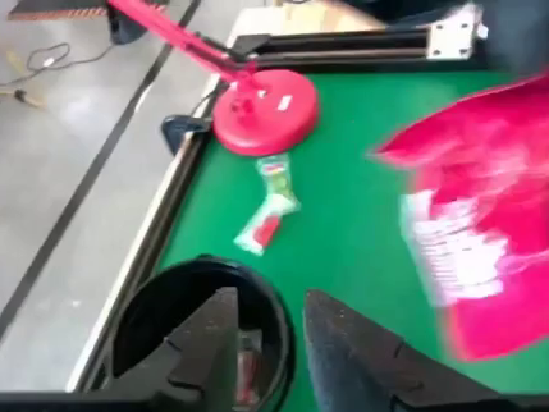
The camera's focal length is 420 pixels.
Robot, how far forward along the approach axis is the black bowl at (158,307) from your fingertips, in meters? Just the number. 0.237
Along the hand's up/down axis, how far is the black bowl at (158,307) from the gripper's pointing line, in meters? down 0.137
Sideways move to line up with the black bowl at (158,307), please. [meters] left 0.082
